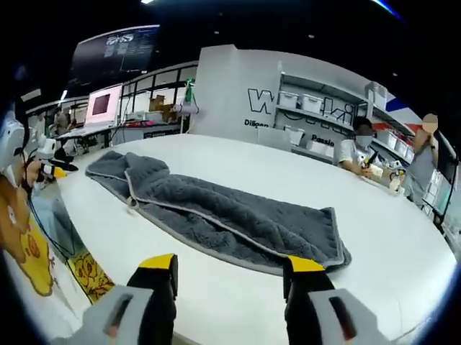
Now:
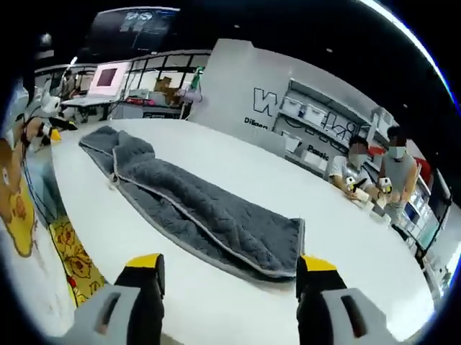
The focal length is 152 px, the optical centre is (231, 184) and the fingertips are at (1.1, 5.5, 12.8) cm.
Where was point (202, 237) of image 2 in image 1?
[243, 245]
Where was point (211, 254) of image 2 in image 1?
[256, 261]
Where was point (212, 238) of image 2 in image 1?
[253, 244]
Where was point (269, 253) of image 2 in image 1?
[313, 246]
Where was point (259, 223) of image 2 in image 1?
[294, 220]
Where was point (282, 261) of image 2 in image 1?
[325, 251]
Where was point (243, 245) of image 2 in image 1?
[287, 244]
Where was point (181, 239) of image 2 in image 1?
[220, 252]
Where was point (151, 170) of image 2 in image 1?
[172, 187]
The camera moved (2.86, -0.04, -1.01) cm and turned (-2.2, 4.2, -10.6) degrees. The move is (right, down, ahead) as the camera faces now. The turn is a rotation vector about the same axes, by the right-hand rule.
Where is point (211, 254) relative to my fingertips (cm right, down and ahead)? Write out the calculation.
In image 1: (256, 261)
Lens distortion: too large to triangulate
Estimated depth ≈ 18.9 cm
Right of the camera ≈ -2.7 cm
Down from the camera ≈ 9.5 cm
Offset = (right, down, depth) - fingertips = (-2.7, 9.5, 18.9) - (1.1, 5.5, 12.8) = (-3.8, 4.0, 6.1) cm
Between the fingers? no
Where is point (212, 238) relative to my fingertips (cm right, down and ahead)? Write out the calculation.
In image 1: (253, 244)
Lens distortion: too large to triangulate
Estimated depth ≈ 20.8 cm
Right of the camera ≈ -2.8 cm
Down from the camera ≈ 7.7 cm
Offset = (right, down, depth) - fingertips = (-2.8, 7.7, 20.8) - (1.1, 5.5, 12.8) = (-3.9, 2.2, 8.0) cm
Between the fingers? no
